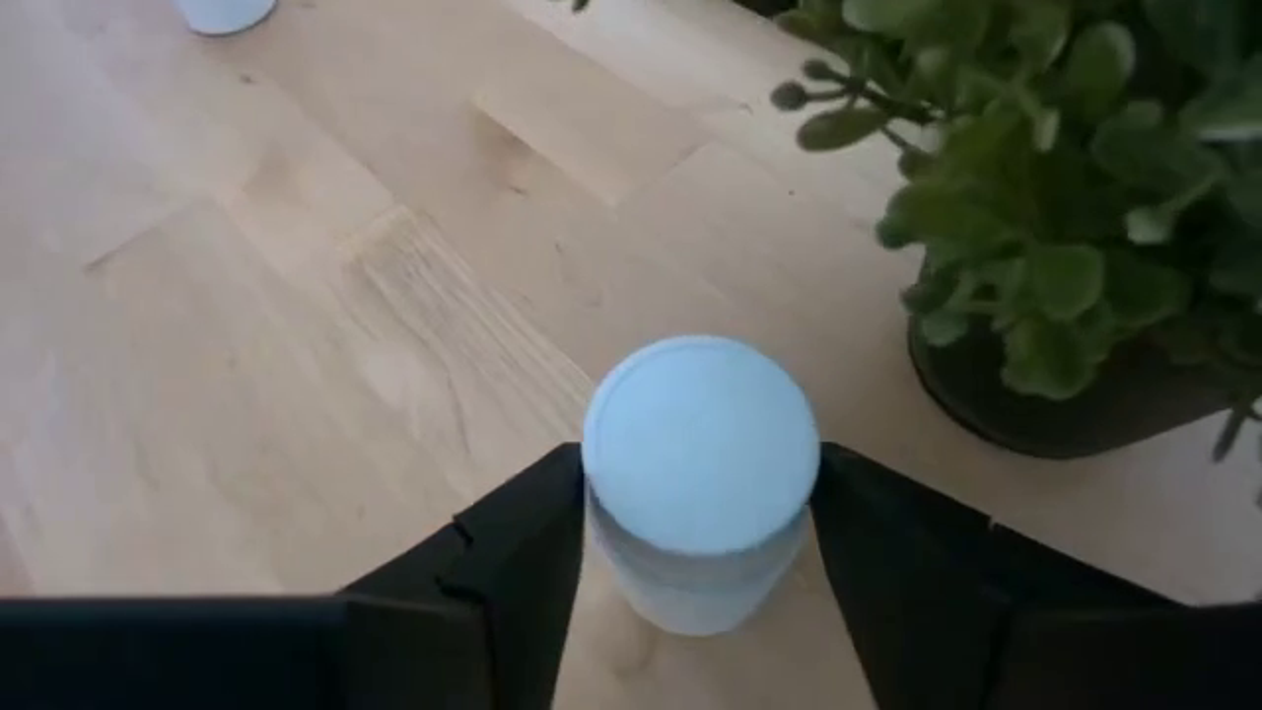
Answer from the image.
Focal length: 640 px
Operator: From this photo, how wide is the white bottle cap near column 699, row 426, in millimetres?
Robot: 36 mm wide.
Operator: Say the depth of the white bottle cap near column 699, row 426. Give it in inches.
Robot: Its depth is about 3.8 in.
